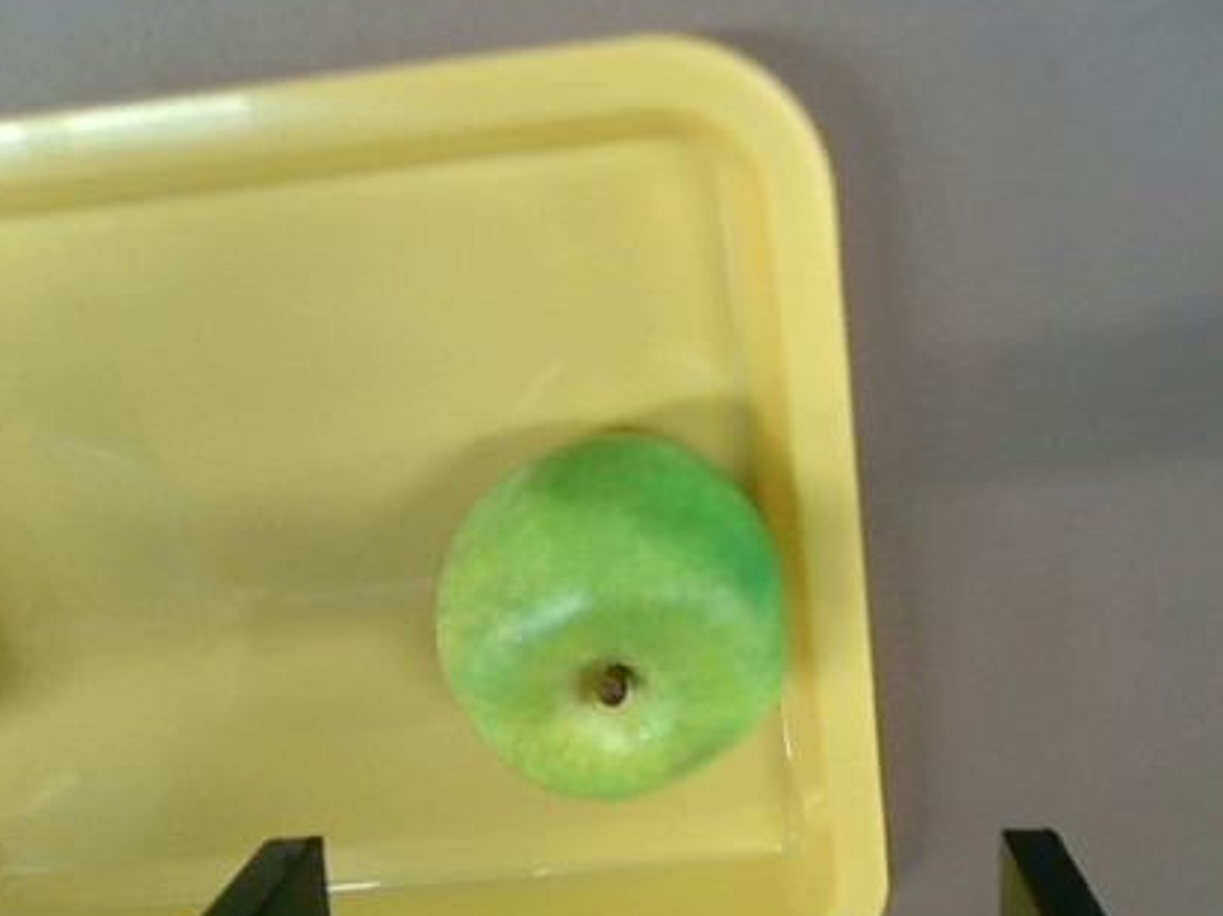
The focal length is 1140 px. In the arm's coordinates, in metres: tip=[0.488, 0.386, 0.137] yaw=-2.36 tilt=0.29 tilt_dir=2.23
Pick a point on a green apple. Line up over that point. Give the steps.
Green apple: at (611, 634)
Spot straight below the gripper: (695, 588)
Offset right in the image ≈ -0.017 m
Offset up in the image ≈ -0.007 m
Image right, in the arm's axes = (cos(yaw), sin(yaw)) = (cos(-2.36), sin(-2.36)) = (-0.710, -0.704)
Image up, in the arm's axes = (-sin(yaw), cos(yaw)) = (0.704, -0.710)
Move = offset right · image right + offset up · image up = -0.017 · (-0.710, -0.704) + (-0.007) · (0.704, -0.710) = (0.007, 0.017) m
New position = tip + move = (0.488, 0.386) + (0.007, 0.017) = (0.495, 0.403) m
Length of the move = √(0.007² + 0.017²) = 0.018 m
Lined up before moving (within 0.02 m)? 0.018 < 0.02, so yes
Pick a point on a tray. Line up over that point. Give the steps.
Tray: at (166, 378)
Spot straight below the gripper: (695, 588)
Offset right in the image ≈ -0.136 m
Offset up in the image ≈ 0.025 m
Image right, in the arm's axes = (cos(yaw), sin(yaw)) = (cos(-2.36), sin(-2.36)) = (-0.710, -0.704)
Image up, in the arm's axes = (-sin(yaw), cos(yaw)) = (0.704, -0.710)
Move = offset right · image right + offset up · image up = -0.136 · (-0.710, -0.704) + 0.025 · (0.704, -0.710) = (0.114, 0.078) m
New position = tip + move = (0.488, 0.386) + (0.114, 0.078) = (0.602, 0.464) m
Length of the move = √(0.114² + 0.078²) = 0.138 m
Lined up before moving (within 0.02 m)? 0.138 ≥ 0.02, so no
